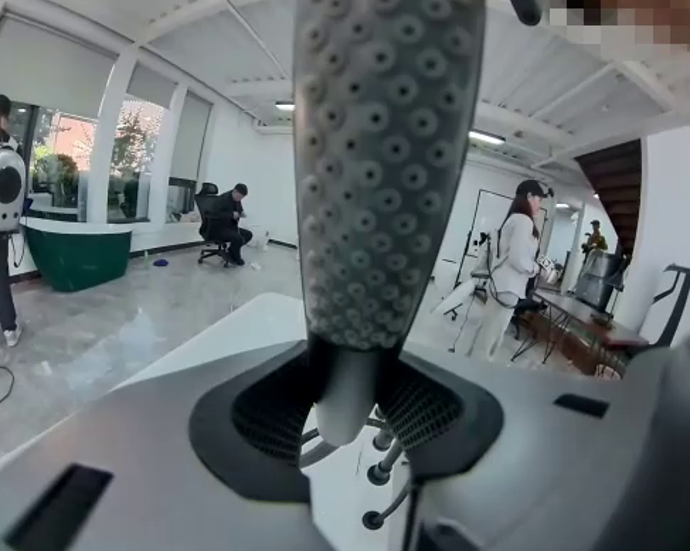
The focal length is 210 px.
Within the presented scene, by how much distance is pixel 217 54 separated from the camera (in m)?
1.613

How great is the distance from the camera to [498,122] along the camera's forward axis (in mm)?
2095

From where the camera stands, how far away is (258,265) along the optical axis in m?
3.146

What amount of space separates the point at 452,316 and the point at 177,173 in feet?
15.343

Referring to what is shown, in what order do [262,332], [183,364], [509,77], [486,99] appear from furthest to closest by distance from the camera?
[486,99], [509,77], [262,332], [183,364]

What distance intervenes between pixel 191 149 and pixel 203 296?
8.714ft

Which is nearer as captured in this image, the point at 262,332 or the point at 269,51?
the point at 262,332

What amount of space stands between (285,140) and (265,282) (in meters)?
3.259

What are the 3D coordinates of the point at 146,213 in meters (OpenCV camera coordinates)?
(-3.090, -0.845, 2.498)

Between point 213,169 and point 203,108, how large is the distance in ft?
3.628

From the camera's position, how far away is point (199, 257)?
2937 millimetres

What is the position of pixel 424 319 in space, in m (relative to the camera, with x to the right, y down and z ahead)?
(0.966, 0.555, 2.562)

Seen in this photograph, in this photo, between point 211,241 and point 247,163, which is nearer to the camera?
point 211,241

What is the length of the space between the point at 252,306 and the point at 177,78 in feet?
11.493

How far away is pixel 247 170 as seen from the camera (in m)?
4.048

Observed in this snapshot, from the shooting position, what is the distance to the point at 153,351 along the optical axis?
3.909ft

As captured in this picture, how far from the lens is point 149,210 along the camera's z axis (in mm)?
2474

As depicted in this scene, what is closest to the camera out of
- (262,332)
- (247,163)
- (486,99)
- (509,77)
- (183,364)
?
(183,364)

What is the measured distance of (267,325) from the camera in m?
1.115

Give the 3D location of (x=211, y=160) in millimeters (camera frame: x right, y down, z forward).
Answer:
(-2394, -1970, 3071)

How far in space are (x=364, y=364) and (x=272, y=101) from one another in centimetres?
455.4

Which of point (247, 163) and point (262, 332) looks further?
point (247, 163)

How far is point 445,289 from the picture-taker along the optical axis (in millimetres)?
3689
